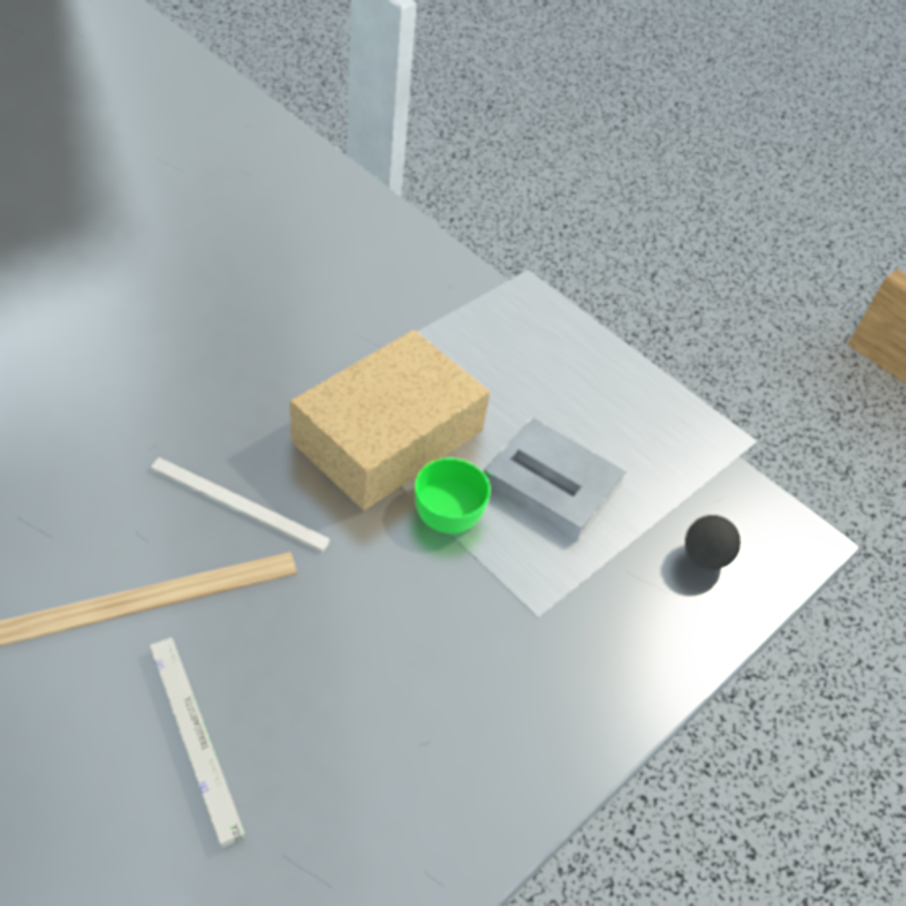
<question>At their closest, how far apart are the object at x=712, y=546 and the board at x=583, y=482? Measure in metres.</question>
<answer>0.065 m</answer>
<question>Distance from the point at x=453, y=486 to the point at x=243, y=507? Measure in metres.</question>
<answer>0.164 m</answer>
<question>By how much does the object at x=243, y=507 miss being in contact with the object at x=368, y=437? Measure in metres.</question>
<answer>0.039 m</answer>
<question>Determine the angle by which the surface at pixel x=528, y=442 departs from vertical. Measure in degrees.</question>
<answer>89 degrees</answer>
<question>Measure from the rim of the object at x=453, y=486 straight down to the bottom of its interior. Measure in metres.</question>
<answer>0.023 m</answer>
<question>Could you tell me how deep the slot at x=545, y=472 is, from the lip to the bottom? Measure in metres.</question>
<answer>0.011 m</answer>
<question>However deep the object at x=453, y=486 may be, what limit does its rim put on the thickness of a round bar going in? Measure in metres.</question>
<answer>0.055 m</answer>
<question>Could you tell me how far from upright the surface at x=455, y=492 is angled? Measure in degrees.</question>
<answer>90 degrees</answer>
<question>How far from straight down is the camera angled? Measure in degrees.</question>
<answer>40 degrees</answer>
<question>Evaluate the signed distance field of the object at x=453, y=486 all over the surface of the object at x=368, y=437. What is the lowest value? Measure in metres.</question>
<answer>0.011 m</answer>
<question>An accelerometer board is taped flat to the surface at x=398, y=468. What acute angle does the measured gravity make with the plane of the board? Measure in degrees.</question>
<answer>0 degrees</answer>
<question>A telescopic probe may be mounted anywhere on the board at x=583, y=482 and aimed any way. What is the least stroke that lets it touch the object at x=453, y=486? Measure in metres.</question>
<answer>0.008 m</answer>
